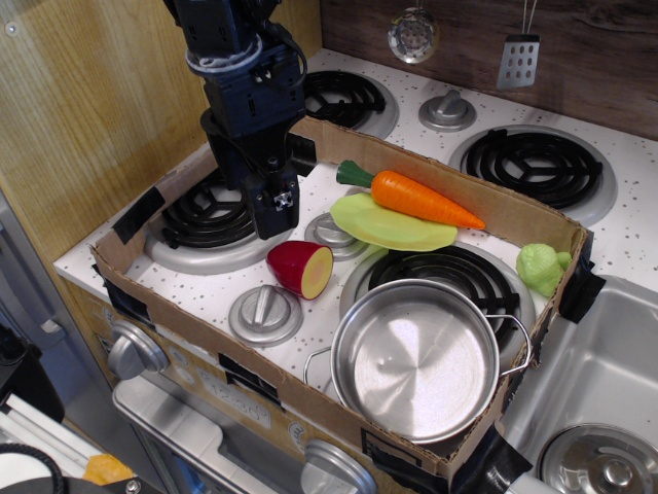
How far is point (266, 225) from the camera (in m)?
0.366
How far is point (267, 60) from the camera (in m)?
0.317
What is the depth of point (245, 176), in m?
0.413
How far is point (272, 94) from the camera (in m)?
0.332
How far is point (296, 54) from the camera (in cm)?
32.3
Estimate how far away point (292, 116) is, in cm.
34.7
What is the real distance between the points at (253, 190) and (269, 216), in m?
0.033
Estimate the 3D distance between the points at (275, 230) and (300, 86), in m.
0.085
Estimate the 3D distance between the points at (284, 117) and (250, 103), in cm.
2.4
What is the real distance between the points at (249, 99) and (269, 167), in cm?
3.9
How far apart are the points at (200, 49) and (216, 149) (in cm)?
8.8
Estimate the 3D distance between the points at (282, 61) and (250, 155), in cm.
5.1
